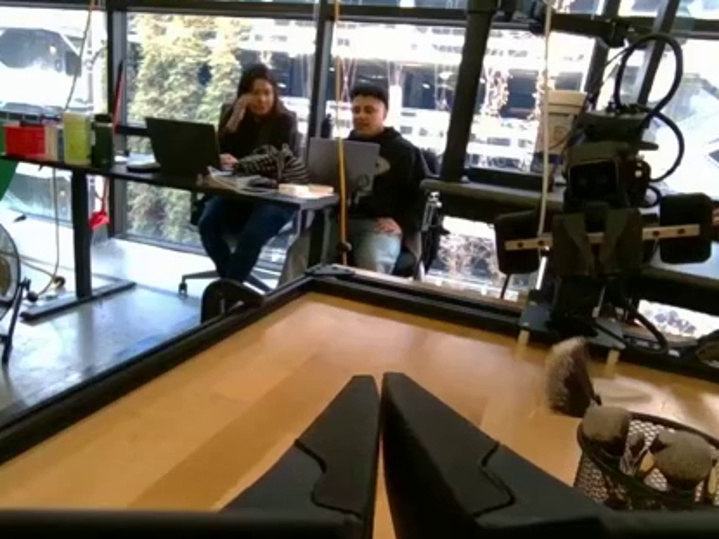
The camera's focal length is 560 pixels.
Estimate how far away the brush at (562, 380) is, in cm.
56.0
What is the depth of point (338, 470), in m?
0.07
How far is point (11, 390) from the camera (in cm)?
217.8
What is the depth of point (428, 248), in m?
1.26
